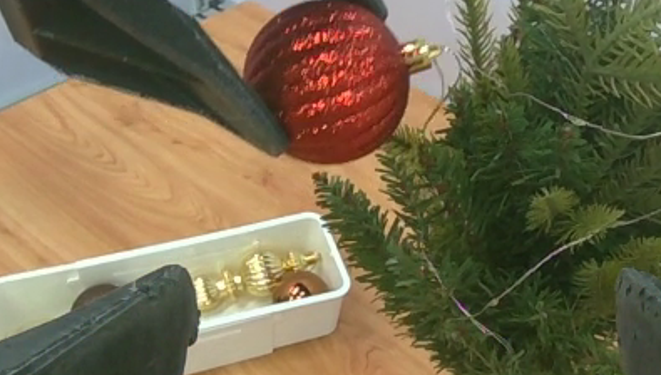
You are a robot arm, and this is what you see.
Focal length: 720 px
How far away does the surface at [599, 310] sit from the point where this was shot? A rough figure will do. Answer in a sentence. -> I'd estimate 276 millimeters.
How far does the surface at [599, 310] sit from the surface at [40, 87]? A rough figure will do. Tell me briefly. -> Best guess: 851 millimeters.
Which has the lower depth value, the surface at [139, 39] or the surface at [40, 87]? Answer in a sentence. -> The nearer one is the surface at [139, 39].
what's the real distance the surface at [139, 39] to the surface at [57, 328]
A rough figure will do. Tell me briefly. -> Close to 106 millimeters.
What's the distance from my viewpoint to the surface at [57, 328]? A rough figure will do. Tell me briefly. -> Depth: 113 millimeters.
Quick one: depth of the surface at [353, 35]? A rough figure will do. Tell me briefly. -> Maybe 239 millimeters.
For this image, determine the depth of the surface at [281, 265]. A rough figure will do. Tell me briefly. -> Estimated at 634 millimeters.
